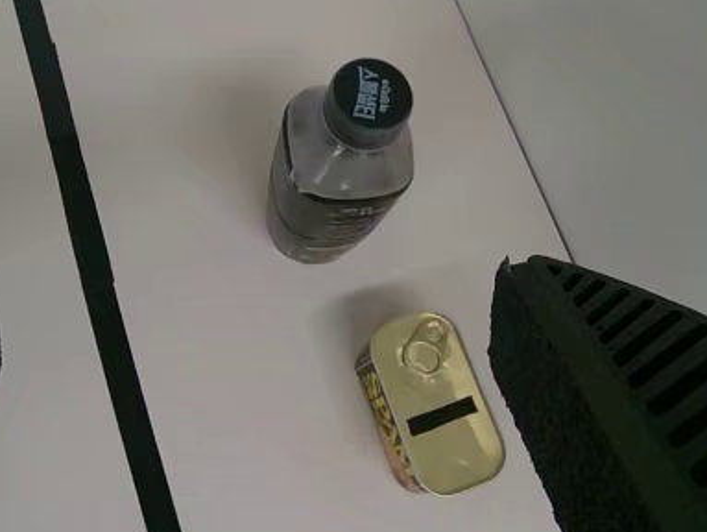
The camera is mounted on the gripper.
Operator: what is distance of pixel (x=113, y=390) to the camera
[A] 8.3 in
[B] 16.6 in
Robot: [B]
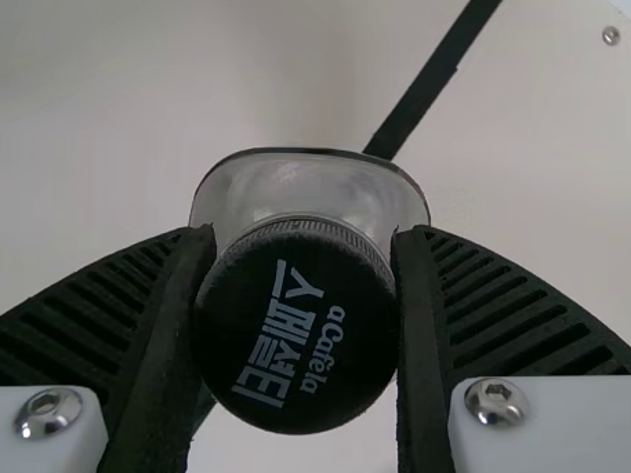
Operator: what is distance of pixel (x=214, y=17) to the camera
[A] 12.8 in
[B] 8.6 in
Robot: [A]
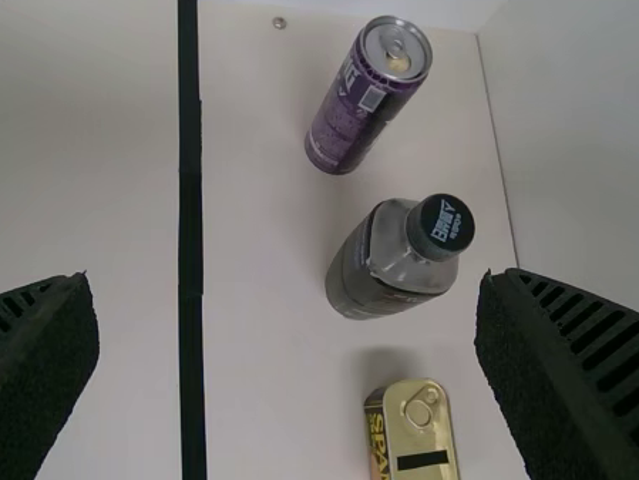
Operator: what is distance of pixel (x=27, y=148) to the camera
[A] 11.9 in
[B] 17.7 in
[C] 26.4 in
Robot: [B]
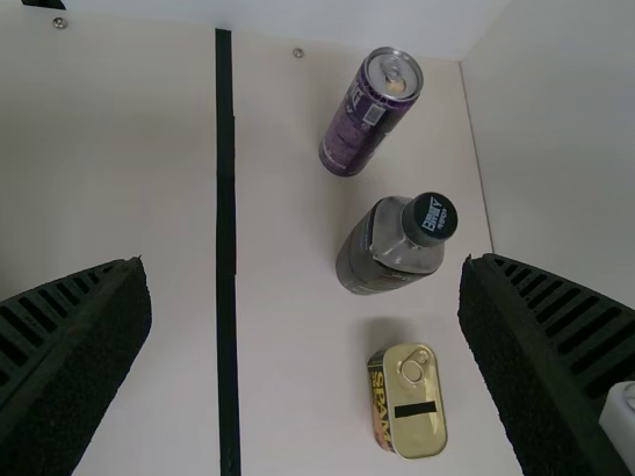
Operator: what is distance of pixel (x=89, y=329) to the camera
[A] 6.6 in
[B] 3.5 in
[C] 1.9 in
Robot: [B]
